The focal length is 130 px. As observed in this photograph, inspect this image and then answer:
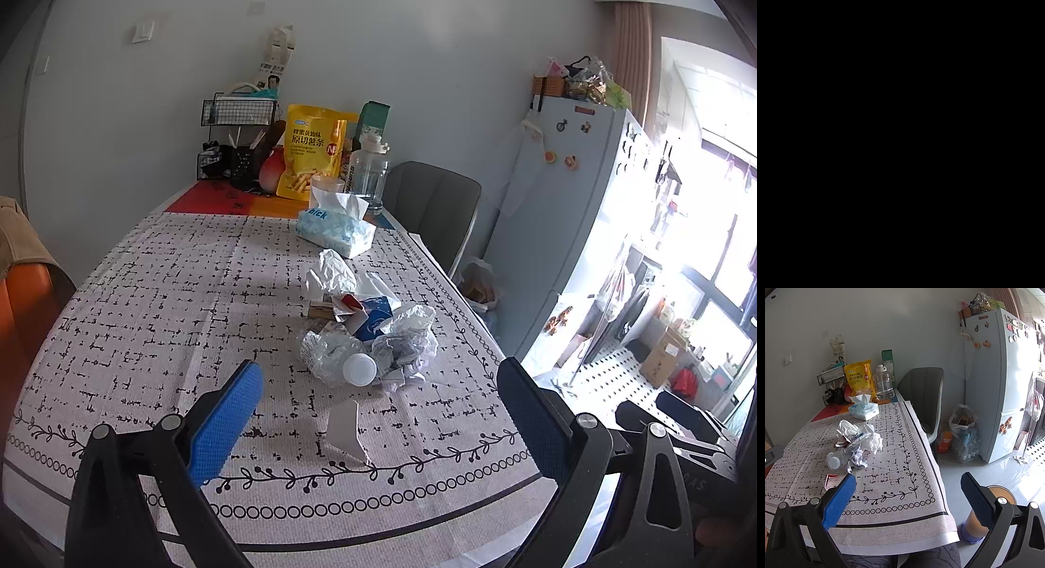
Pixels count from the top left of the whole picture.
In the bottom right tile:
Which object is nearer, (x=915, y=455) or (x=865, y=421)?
(x=915, y=455)

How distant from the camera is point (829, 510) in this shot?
60 millimetres

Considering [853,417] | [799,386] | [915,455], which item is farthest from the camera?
[799,386]

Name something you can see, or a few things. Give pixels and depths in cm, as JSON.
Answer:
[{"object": "grey chair", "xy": [923, 396], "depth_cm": 106.7}, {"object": "red scrap", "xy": [830, 479], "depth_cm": 29.4}, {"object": "fridge", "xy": [994, 378], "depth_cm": 83.6}]

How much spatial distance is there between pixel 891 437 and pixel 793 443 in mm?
545

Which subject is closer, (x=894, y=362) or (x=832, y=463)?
(x=832, y=463)

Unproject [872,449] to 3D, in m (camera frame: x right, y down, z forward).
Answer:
(-0.088, 0.060, 0.353)

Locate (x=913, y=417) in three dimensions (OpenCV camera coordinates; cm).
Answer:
(3.7, -4.1, 55.9)

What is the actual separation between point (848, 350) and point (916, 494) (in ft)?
3.995

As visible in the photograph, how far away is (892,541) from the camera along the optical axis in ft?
0.523

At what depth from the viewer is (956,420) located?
1.257 metres

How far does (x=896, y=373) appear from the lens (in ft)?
3.763

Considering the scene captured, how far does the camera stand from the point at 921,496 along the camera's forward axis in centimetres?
23.8

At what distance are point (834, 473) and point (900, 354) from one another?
1104 millimetres

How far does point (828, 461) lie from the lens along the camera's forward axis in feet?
0.971

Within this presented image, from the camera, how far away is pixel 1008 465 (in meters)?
1.046

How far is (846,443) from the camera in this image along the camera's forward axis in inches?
15.32

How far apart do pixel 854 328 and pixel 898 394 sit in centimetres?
77.7
